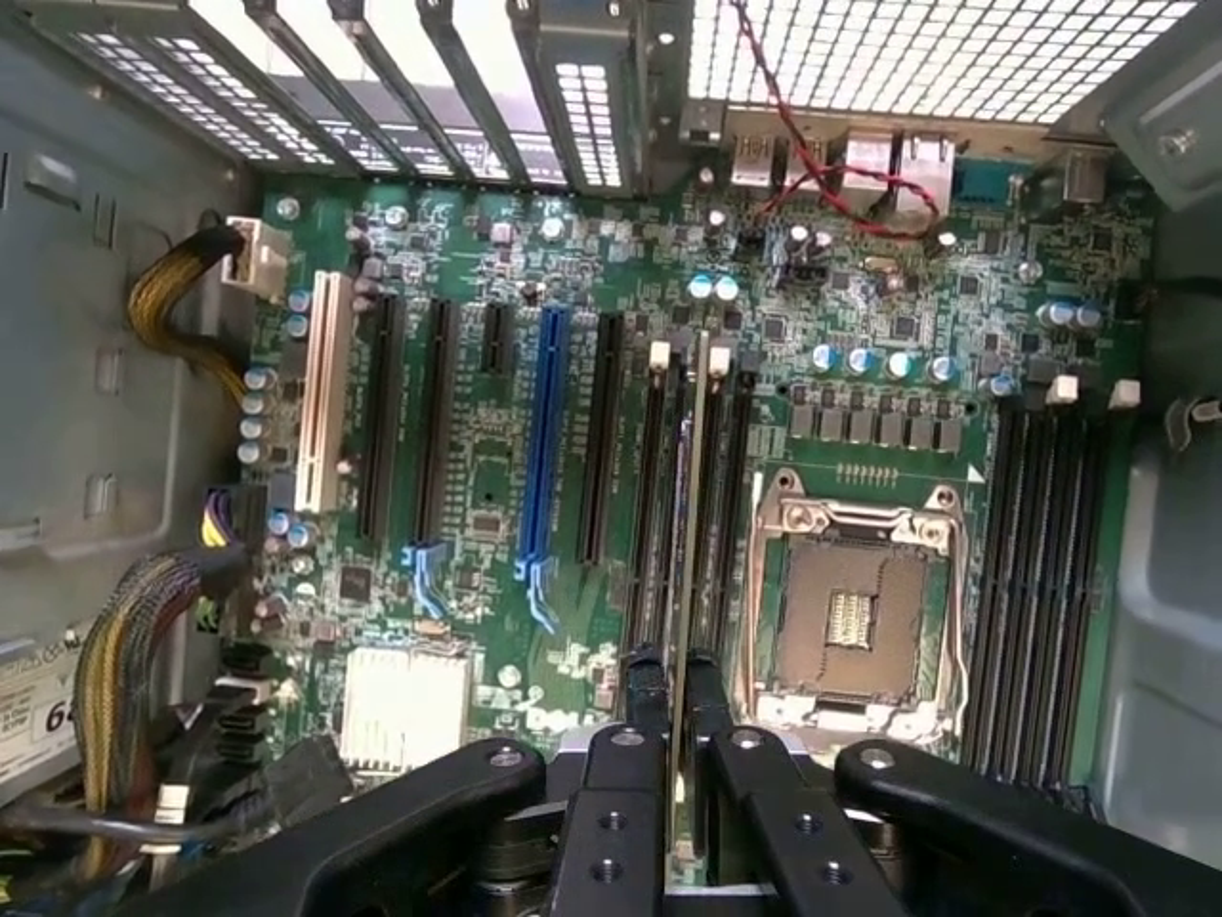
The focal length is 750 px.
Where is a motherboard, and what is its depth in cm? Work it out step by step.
Location: (499, 287)
Edge pixels: (245, 469), (1122, 472)
Size in pixels = sqrt((1122 - 245)^2 + (472 - 469)^2) = 877 px
Actual size ≈ 31.9 cm
Distance = focal length * actual size / size in pixels = 750 * 31.9 / 877 = 27.3 cm
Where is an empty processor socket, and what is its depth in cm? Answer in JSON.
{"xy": [848, 614], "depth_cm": 26.9}
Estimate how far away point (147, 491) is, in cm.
24.6
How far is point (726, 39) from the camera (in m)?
0.197
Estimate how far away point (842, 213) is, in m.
0.266
